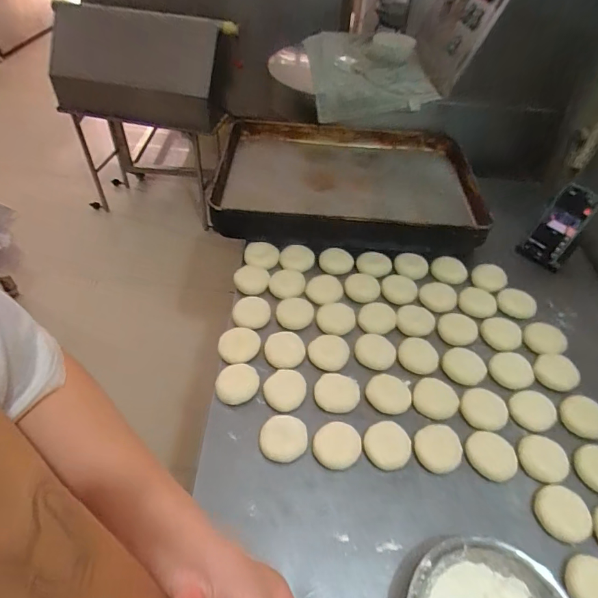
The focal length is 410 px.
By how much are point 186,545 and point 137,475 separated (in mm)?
68

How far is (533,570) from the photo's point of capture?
18.97 inches

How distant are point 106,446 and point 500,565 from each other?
1.552 ft

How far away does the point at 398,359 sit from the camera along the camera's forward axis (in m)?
0.710

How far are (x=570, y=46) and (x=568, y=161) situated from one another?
0.277 metres

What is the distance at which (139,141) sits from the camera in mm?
2132

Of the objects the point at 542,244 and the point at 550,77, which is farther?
the point at 550,77

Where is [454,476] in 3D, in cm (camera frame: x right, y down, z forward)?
(22.3, 25.4, 59.2)

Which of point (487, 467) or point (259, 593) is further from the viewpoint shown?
point (487, 467)

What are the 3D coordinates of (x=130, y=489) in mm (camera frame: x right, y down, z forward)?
(-137, 155, 336)

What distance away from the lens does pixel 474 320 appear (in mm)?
787

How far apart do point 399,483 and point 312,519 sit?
13.2cm

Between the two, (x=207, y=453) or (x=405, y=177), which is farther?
(x=405, y=177)

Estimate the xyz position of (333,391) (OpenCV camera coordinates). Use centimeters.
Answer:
(5.4, 14.7, 65.5)

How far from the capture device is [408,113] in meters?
1.102

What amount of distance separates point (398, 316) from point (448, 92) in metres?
0.687

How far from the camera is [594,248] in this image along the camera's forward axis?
0.884 metres

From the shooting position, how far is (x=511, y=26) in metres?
0.959

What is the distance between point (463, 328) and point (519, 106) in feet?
2.480

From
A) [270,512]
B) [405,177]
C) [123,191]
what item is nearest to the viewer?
[270,512]

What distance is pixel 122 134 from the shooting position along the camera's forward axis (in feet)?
7.179

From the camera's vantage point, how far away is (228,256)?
78.12 inches

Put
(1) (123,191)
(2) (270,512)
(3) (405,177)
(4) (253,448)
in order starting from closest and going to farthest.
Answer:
(2) (270,512) < (4) (253,448) < (3) (405,177) < (1) (123,191)
